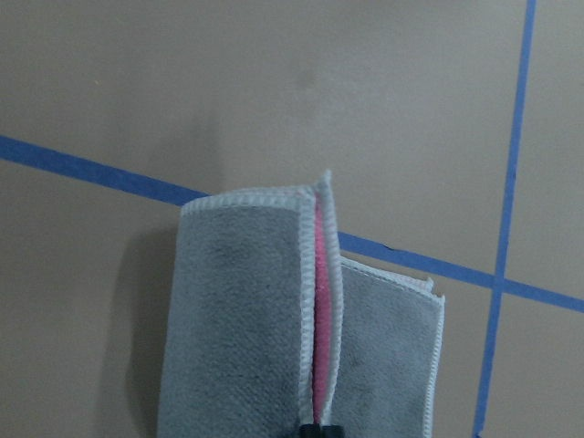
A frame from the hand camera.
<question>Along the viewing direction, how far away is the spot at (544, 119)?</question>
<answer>Depth: 33.4 centimeters.</answer>
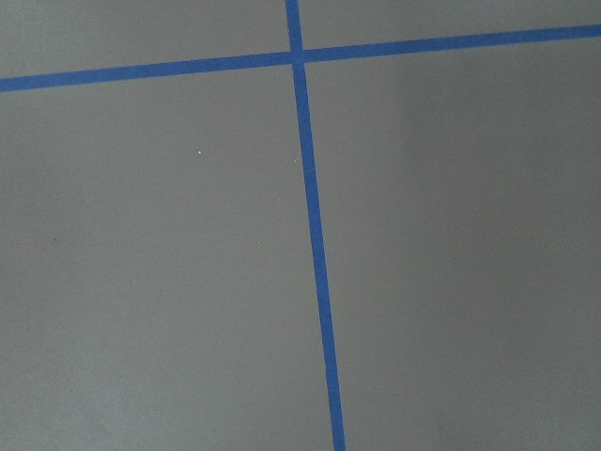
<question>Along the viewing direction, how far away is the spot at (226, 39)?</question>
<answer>Depth: 34.4 centimeters.</answer>
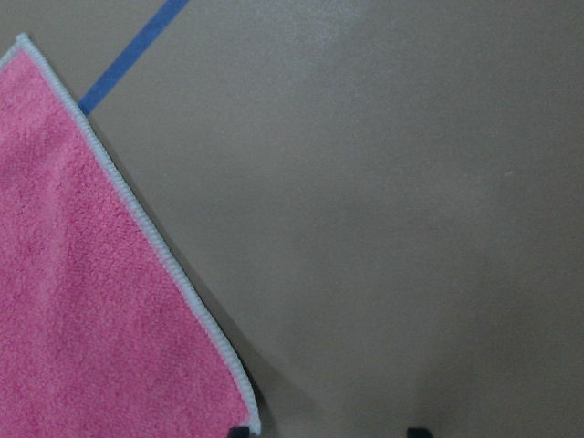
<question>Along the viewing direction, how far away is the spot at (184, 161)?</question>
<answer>Depth: 19.8 centimeters.</answer>
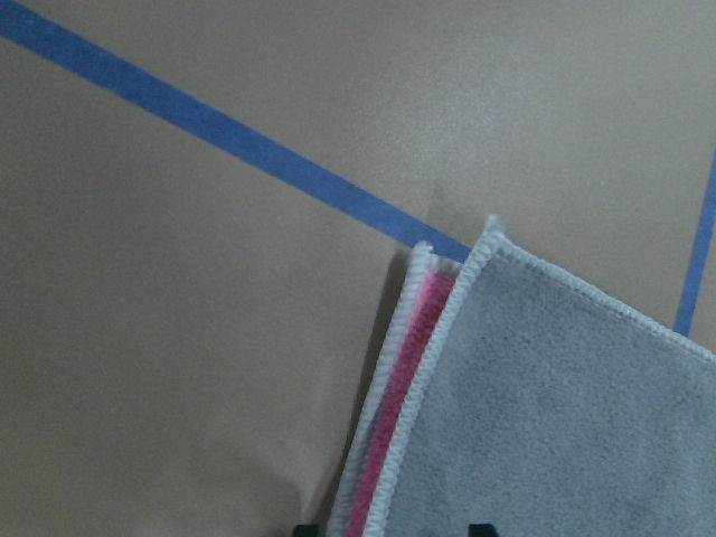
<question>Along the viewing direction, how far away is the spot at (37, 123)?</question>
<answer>Depth: 13.7 centimeters.</answer>
